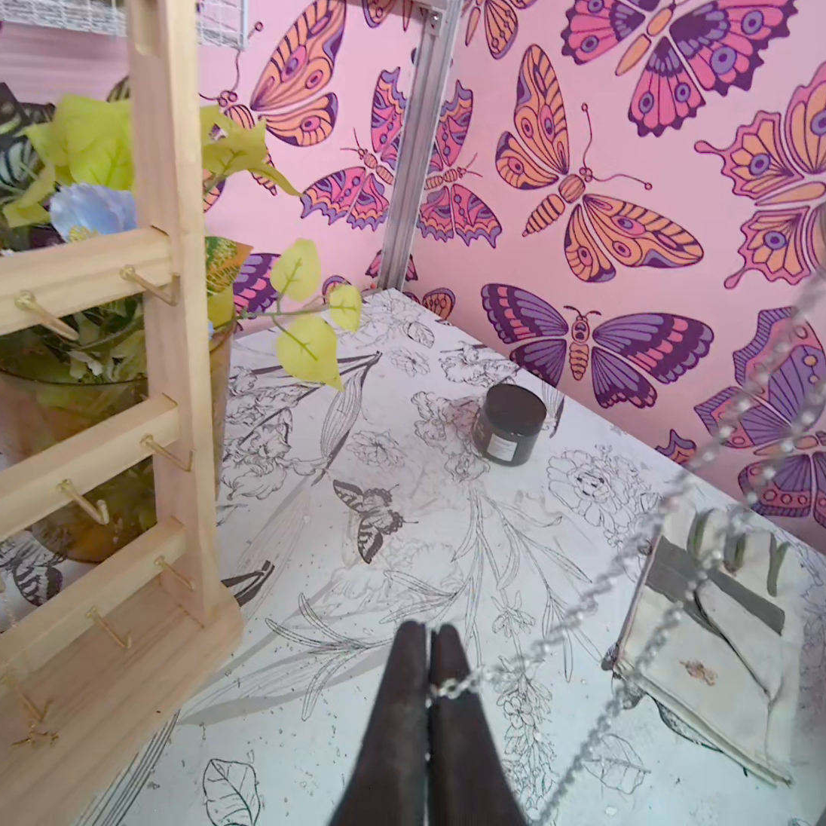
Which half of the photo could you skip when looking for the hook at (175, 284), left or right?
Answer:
Right.
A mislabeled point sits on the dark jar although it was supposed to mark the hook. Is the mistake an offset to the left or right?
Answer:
Right.
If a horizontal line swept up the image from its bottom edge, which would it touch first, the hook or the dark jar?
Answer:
The dark jar.
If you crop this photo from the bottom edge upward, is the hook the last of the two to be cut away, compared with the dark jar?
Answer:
Yes.
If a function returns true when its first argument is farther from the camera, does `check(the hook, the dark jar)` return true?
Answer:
No.
